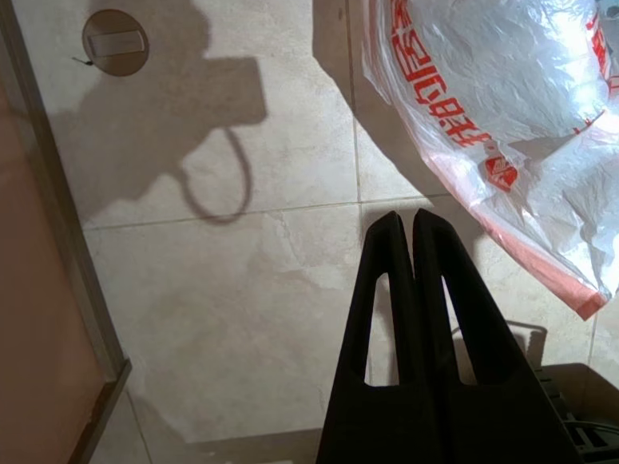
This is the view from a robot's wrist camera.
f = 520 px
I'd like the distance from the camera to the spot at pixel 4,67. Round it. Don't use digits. Forty-nine centimetres
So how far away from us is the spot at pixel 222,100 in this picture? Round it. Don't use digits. Fifty-four centimetres
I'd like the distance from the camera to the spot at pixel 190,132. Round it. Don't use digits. Fifty-six centimetres
